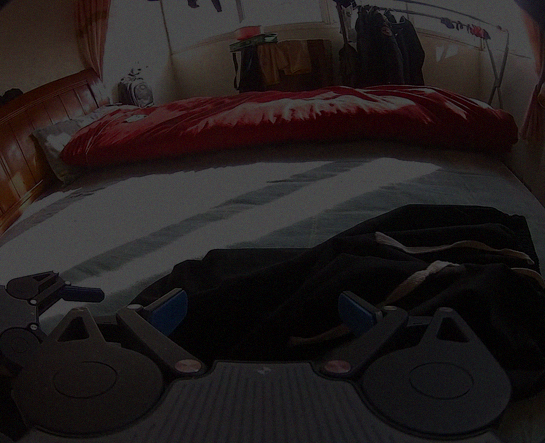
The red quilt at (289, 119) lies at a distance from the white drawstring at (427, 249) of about 52.7 centimeters.
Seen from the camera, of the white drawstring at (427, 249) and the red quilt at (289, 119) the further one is the red quilt.
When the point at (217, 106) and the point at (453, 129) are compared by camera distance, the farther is the point at (217, 106).
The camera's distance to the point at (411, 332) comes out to 7.2 centimeters.
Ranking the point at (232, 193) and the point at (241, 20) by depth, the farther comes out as the point at (241, 20).
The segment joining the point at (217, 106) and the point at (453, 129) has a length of 80.1 centimeters.
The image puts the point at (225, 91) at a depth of 217.2 centimeters.
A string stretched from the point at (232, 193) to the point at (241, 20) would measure 226.3 centimeters.
